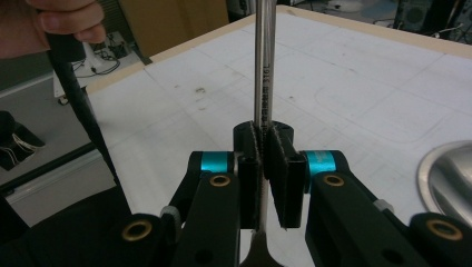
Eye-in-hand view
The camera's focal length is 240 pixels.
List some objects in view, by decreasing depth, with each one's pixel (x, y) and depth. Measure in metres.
- cardboard box: [157, 26]; 1.764 m
- silver metal bowl: [444, 175]; 0.227 m

